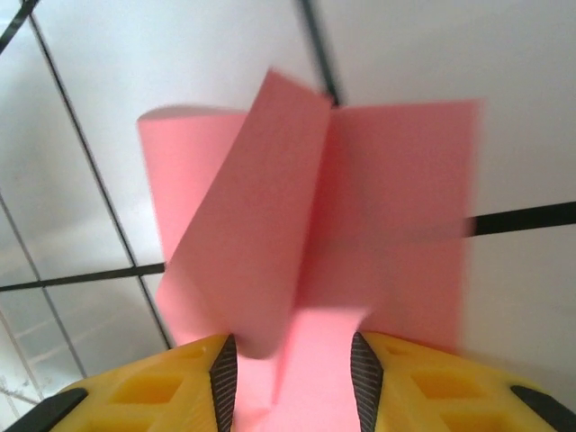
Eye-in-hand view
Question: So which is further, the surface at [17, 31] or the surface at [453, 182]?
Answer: surface at [17, 31]

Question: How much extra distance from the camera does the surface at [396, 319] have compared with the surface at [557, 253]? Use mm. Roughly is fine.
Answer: 22

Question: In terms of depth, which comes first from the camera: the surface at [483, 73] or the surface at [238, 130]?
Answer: surface at [483, 73]

